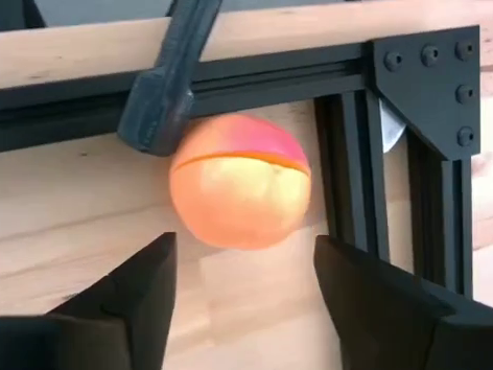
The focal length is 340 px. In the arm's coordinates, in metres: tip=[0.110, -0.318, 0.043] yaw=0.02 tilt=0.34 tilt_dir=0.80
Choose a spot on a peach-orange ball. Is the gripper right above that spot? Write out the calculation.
Peach-orange ball: at (240, 195)
Where the gripper would land: (232, 241)
Offset right in the image ≈ 0.001 m
Offset up in the image ≈ 0.016 m
Image right, in the arm's axes = (cos(yaw), sin(yaw)) = (cos(0.02), sin(0.02)) = (1.000, 0.020)
Image up, in the arm's axes = (-sin(yaw), cos(yaw)) = (-0.020, 1.000)
Move = offset right * image right + offset up * image up = 0.001 * (1.000, 0.020) + 0.016 * (-0.020, 1.000) = (0.001, 0.016) m
New position = tip + move = (0.110, -0.318) + (0.001, 0.016) = (0.111, -0.302) m
Length of the move = sqrt(0.001^2 + 0.016^2) = 0.016 m
Lined up (within 0.02 m)? 0.016 < 0.02, so yes
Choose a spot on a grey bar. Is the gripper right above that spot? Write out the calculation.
Grey bar: at (162, 99)
Where the gripper would land: (232, 241)
Offset right in the image ≈ -0.022 m
Offset up in the image ≈ 0.047 m
Image right, in the arm's axes = (cos(yaw), sin(yaw)) = (cos(0.02), sin(0.02)) = (1.000, 0.020)
Image up, in the arm's axes = (-sin(yaw), cos(yaw)) = (-0.020, 1.000)
Move = offset right * image right + offset up * image up = -0.022 * (1.000, 0.020) + 0.047 * (-0.020, 1.000) = (-0.023, 0.047) m
New position = tip + move = (0.110, -0.318) + (-0.023, 0.047) = (0.087, -0.271) m
Length of the move = sqrt((-0.023)^2 + 0.047^2) = 0.052 m
Lined up (within 0.02 m)? 0.052 >= 0.02, so no
